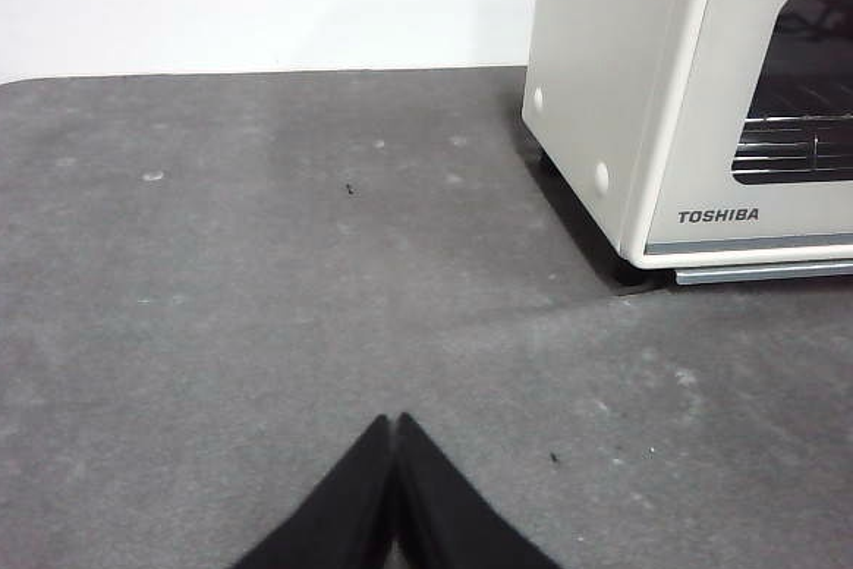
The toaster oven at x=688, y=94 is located 9in from the end effector's fingertips.
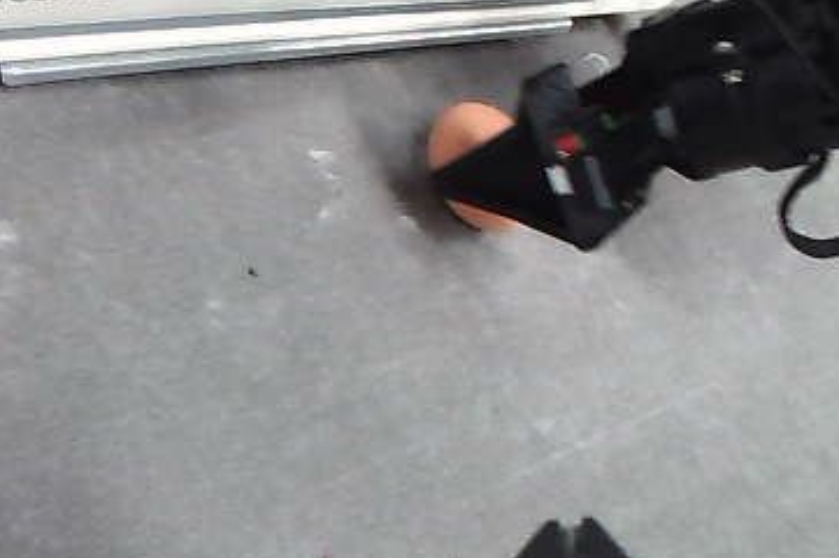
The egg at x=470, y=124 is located 13in from the end effector's fingertips.
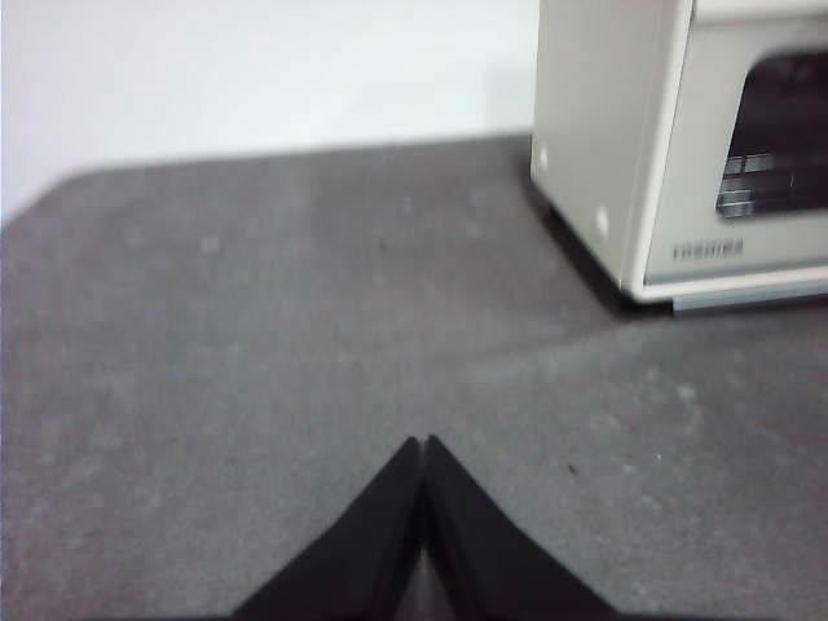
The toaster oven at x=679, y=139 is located 9in from the end effector's fingertips.
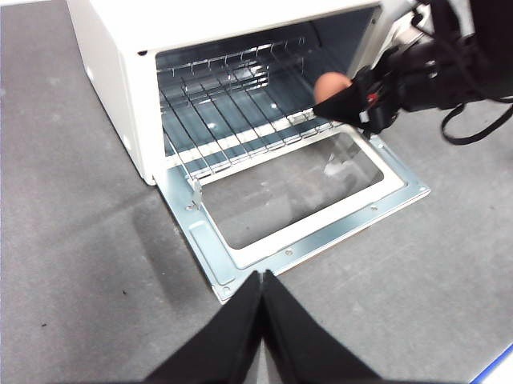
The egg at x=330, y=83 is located 14in from the end effector's fingertips.
